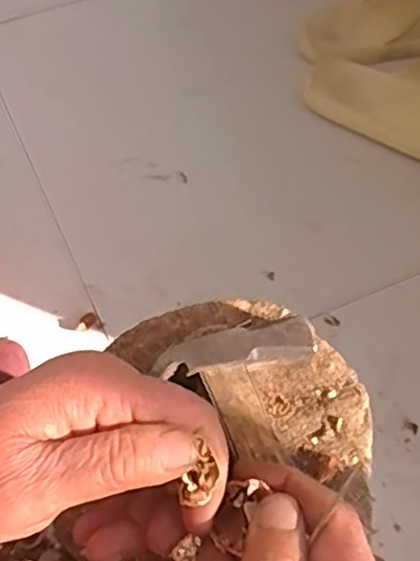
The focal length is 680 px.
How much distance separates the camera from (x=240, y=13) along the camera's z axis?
1.054m

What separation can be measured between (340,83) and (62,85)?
0.389 m

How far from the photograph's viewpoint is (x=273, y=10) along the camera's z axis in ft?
3.500

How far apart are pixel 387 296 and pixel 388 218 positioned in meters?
0.118

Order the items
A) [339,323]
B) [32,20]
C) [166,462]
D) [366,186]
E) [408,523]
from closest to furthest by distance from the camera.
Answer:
1. [166,462]
2. [408,523]
3. [339,323]
4. [366,186]
5. [32,20]

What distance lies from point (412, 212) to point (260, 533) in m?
0.758

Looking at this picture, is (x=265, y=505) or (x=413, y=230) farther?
(x=413, y=230)

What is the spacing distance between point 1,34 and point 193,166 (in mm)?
362

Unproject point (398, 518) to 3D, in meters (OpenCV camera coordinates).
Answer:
(0.205, 0.259, 0.725)

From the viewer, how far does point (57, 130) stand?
940mm

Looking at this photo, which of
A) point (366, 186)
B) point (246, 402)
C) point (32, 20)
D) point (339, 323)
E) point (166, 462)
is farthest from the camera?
point (32, 20)

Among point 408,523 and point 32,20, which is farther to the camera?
point 32,20

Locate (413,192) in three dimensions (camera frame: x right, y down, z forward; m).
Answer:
(0.277, -0.119, 0.938)

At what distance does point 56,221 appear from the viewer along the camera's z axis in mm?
866

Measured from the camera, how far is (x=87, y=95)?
0.972 meters

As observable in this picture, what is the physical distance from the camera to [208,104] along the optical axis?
3.218ft

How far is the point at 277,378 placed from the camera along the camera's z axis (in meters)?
0.337

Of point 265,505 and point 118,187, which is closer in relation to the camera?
point 265,505

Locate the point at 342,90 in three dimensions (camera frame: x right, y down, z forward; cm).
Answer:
(18.2, -26.0, 95.9)

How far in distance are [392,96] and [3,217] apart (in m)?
0.541

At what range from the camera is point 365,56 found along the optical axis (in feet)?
3.374

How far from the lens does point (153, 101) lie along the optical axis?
975 mm

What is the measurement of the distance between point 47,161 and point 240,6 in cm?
39.6
